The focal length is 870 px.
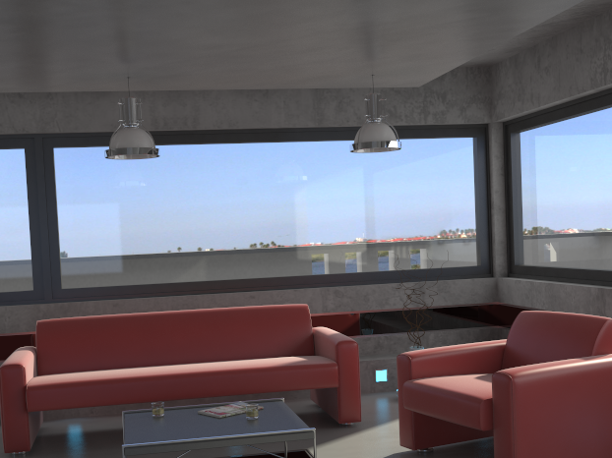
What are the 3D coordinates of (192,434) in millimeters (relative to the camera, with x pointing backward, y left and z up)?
(-4635, 613, -1111)

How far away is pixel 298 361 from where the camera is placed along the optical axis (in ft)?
21.4

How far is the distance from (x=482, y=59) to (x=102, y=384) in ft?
14.8

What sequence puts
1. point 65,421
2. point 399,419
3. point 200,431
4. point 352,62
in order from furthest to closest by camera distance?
point 65,421 > point 352,62 > point 399,419 > point 200,431

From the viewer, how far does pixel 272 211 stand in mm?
8187

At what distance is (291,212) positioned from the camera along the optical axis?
823 cm

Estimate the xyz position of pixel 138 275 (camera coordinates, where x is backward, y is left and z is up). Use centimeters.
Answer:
(-793, 153, -43)

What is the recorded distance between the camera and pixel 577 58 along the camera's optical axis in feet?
22.6

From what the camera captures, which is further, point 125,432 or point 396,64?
point 396,64

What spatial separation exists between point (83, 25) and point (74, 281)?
3587 mm

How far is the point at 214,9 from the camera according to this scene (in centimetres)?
453

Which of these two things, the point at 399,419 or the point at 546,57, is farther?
the point at 546,57

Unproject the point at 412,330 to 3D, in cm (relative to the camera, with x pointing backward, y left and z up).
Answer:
(-830, -102, -97)

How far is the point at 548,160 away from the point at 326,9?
12.4 feet

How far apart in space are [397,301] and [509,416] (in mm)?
3569

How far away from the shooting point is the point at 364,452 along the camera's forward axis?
5.75 meters

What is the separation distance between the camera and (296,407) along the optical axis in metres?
7.36

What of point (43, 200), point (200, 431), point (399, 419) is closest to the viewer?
point (200, 431)

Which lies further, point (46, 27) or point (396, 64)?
point (396, 64)

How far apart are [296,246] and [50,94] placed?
8.46ft

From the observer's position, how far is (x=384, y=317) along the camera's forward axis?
824 cm

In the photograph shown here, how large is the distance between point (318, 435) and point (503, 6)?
10.6 ft

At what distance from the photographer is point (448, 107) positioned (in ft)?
27.6
